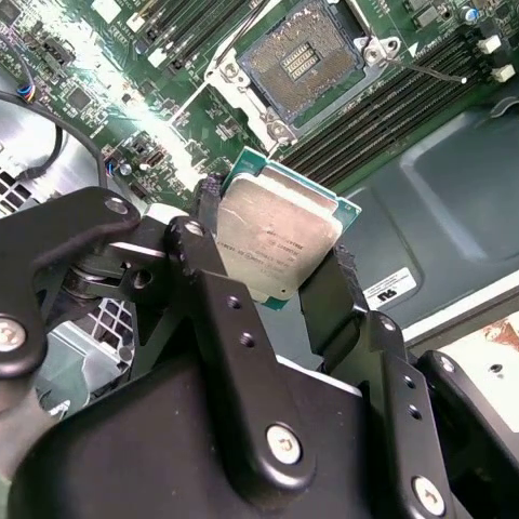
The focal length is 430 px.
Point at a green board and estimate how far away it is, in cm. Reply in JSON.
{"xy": [302, 60], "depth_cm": 25.6}
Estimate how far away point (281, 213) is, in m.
0.143
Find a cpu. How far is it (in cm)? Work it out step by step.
Pixel: (276, 242)
Endpoints: (219, 200), (321, 262)
Apparent size = sqrt((321 - 219)^2 + (262 - 200)^2) = 119 px
Actual size ≈ 4.3 cm
Distance from the camera = focal length * actual size / apparent size = 430 * 4.3 / 119 = 15.5 cm
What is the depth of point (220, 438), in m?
0.067
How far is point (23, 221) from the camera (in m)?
0.086
